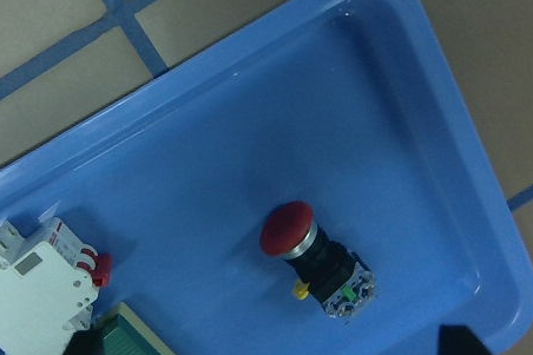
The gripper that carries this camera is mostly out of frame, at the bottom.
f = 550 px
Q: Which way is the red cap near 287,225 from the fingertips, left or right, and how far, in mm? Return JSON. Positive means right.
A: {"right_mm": 22}
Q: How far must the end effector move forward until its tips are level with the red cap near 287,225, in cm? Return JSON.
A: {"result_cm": 13.7}
